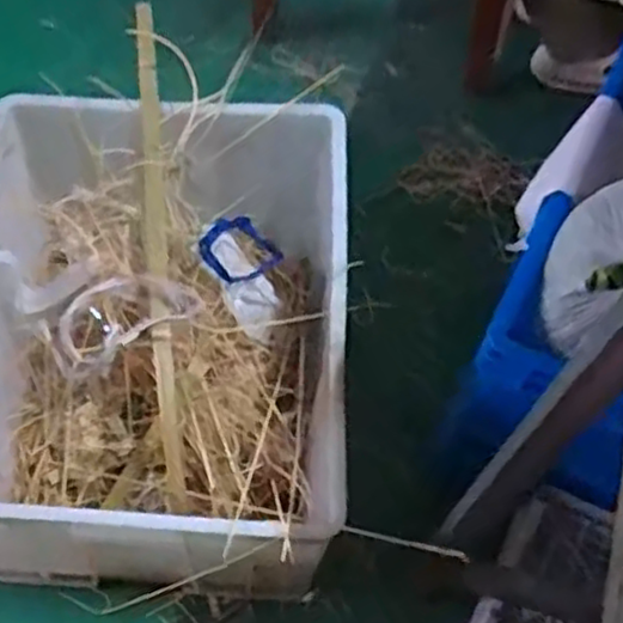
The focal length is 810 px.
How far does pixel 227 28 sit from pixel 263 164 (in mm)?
625

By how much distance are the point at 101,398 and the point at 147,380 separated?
80 mm

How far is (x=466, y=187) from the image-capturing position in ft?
4.48

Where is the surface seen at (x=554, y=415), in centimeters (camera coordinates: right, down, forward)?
(16.0, 7.4, 57.2)

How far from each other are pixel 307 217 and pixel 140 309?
305mm

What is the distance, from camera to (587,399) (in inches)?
21.90

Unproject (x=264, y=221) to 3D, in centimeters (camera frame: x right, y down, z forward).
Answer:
(-6.9, -11.3, 113.1)

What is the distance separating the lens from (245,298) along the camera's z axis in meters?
0.98

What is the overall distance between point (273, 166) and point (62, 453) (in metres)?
0.44

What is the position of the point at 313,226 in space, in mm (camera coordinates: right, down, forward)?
(-4, -106, 1143)

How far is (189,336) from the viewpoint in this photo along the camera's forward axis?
35.53 inches

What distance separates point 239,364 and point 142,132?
11.84 inches

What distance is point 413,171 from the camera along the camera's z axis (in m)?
1.37

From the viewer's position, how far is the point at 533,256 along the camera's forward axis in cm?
90.1

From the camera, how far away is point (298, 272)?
3.908ft

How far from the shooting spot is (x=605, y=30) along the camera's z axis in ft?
4.80

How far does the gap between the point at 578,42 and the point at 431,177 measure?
33.3 cm

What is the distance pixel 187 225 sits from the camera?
0.99 metres
